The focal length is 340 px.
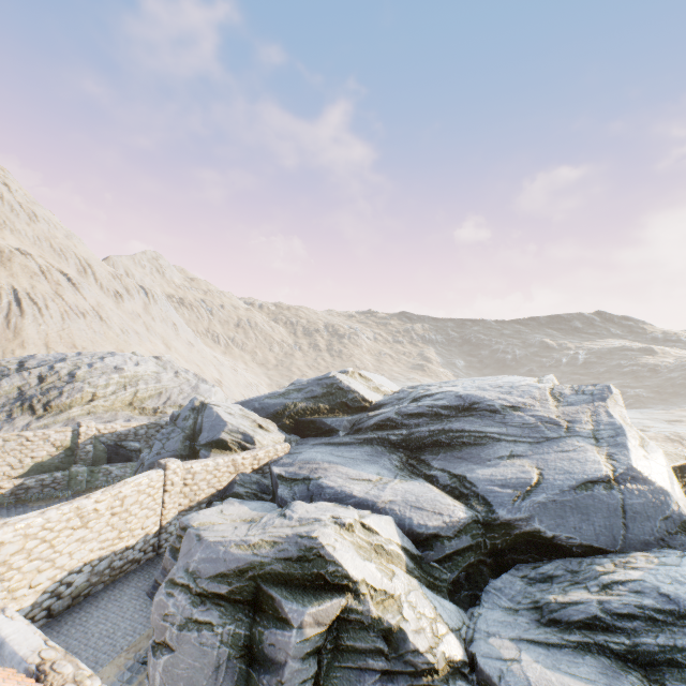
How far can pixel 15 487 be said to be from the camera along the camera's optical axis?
15.7m

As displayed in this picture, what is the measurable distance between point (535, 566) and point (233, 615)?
817 centimetres

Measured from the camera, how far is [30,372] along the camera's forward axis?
23859 millimetres

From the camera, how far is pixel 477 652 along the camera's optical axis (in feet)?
23.9

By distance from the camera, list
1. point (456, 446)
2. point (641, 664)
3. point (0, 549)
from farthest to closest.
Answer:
point (456, 446) > point (0, 549) > point (641, 664)

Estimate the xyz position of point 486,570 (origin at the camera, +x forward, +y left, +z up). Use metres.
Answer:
(10.24, -4.27, -6.80)

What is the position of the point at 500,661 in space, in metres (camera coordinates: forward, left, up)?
(6.95, -3.18, -6.46)

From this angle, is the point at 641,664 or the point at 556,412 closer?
the point at 641,664

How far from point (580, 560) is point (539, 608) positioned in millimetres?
1977

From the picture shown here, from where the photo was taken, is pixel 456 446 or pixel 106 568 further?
pixel 456 446

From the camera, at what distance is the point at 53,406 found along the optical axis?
70.6 ft

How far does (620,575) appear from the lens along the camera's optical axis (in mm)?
8141

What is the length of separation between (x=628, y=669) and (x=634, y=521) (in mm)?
4245

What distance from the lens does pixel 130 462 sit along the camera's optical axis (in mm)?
19188

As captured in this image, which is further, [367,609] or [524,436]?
[524,436]

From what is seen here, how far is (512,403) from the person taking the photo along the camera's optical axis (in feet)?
50.8

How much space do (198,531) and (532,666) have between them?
8057 millimetres

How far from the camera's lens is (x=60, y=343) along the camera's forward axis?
46719 mm

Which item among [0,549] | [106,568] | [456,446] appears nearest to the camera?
[0,549]

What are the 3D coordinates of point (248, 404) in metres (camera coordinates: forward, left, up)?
(21.12, 5.84, -3.80)

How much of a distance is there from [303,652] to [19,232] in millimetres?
87951

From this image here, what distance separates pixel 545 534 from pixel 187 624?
9200mm

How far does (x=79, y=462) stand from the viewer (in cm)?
1784
